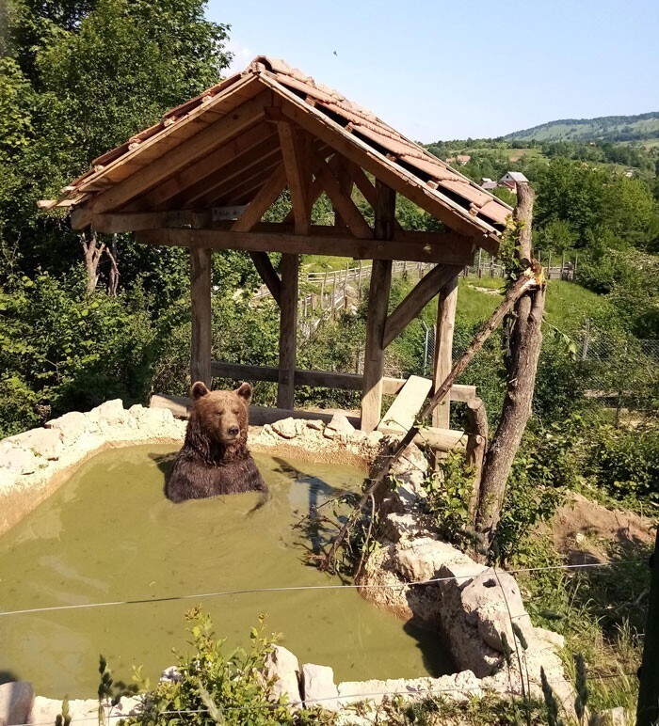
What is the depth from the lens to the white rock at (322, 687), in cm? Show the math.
Edge pixels: (322, 665), (322, 708)
Physical size across the view: about 21.8 cm
Apparent size = 708 - 665 = 43 px
Focal length: about 630 px
Depth = focal length * physical size / apparent size = 630 * 21.8 / 43 = 319.4 cm
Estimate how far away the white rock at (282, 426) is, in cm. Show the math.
Edge pixels: (271, 427), (297, 427)
Physical size across the view: about 30.2 cm
Apparent size = 297 - 271 = 26 px
Depth = focal length * physical size / apparent size = 630 * 30.2 / 26 = 731.8 cm
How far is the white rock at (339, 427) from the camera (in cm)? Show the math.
Edge pixels: (324, 429), (355, 429)
Physical size across the view: about 35.8 cm
Apparent size = 355 - 324 = 31 px
Depth = focal length * physical size / apparent size = 630 * 35.8 / 31 = 727.5 cm
